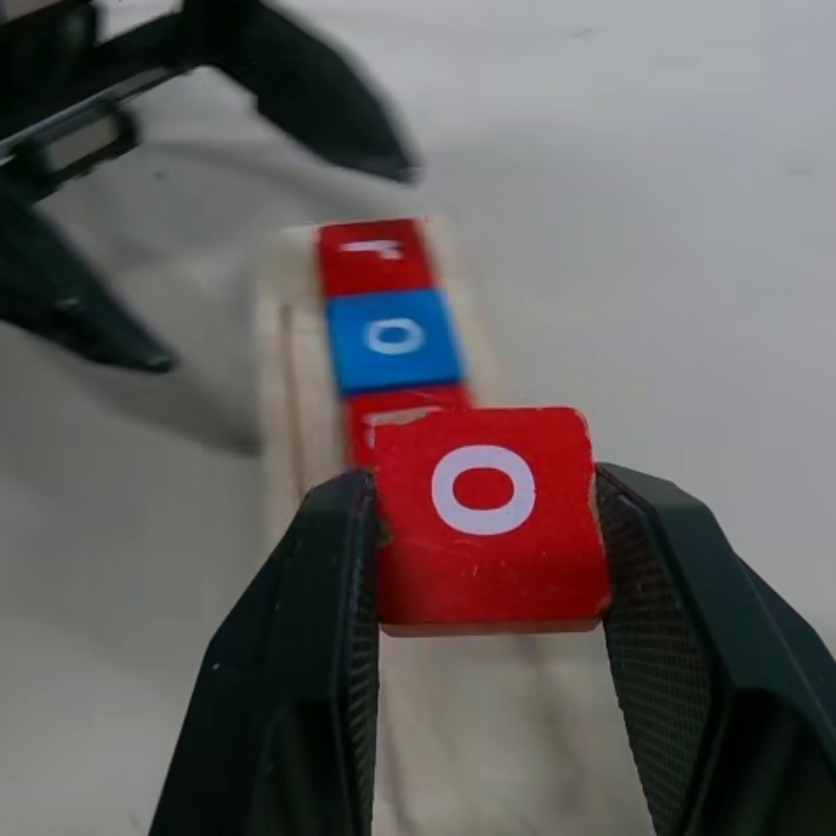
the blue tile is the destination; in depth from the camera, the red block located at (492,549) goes farther
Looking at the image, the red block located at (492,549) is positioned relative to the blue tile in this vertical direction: down.
